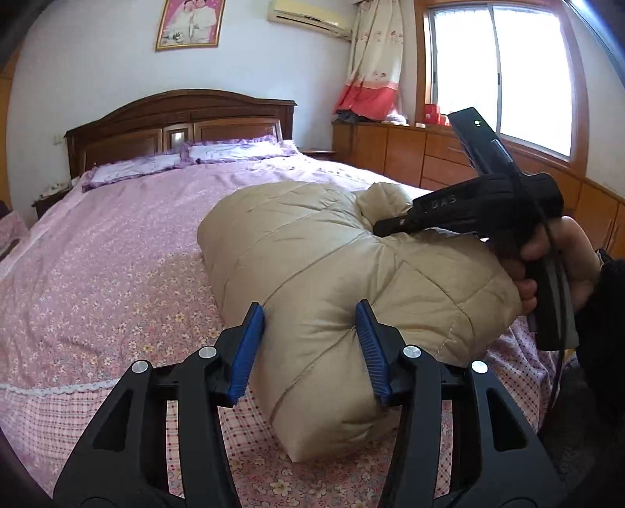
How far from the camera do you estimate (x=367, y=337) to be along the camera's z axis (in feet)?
0.307

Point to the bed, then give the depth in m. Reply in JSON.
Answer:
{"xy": [109, 249], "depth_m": 0.276}

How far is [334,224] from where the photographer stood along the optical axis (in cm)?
16.5

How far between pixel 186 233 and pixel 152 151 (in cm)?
161.4

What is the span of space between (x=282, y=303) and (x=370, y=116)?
2199mm

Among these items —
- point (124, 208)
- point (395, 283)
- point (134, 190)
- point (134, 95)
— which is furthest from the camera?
point (134, 95)

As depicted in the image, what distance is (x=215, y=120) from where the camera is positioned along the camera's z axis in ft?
5.260

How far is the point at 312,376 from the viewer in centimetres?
9.1

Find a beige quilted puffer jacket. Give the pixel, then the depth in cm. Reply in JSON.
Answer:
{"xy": [313, 265], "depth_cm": 13.3}

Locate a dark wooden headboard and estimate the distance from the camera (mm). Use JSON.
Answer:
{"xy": [175, 117], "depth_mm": 1432}

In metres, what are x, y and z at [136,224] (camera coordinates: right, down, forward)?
(-0.393, -0.059, 0.430)

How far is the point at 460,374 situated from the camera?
0.064 meters

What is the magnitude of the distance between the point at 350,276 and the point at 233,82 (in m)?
2.147

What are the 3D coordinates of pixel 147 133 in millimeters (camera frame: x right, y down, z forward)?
(-1236, -883, 1326)

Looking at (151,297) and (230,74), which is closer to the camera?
(151,297)

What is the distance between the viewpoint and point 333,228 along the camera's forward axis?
0.161m

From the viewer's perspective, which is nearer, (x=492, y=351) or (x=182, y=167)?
(x=492, y=351)

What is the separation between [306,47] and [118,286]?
2.543 meters

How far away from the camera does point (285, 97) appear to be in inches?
74.04

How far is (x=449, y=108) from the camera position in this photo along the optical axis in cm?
165.3
